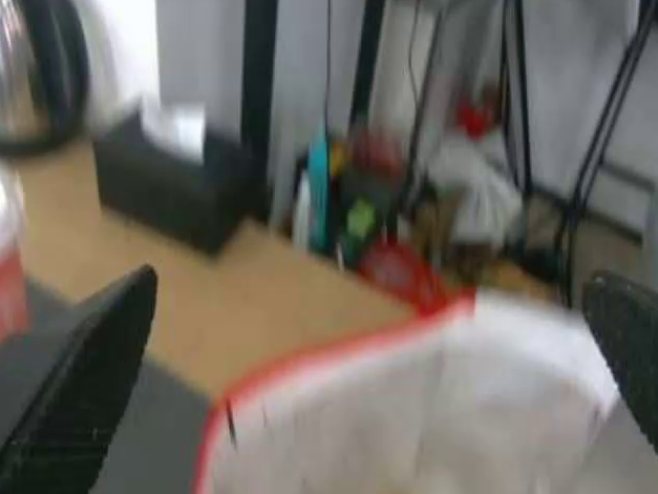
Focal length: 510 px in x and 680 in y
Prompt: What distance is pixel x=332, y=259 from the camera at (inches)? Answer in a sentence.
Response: In this image, the depth of pixel x=332, y=259 is roughly 47.9 inches.

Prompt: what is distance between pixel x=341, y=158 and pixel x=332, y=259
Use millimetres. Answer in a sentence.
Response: The vector from pixel x=341, y=158 to pixel x=332, y=259 has a length of 184 millimetres.

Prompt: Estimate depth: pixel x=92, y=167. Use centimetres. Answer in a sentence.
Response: Looking through the camera, pixel x=92, y=167 is about 85.5 centimetres away.

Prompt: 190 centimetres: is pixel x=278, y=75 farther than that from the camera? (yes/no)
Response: No

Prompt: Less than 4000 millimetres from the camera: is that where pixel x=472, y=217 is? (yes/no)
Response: Yes

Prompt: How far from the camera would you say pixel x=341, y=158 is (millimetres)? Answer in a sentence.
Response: Measured from the camera, pixel x=341, y=158 is 1238 millimetres away.

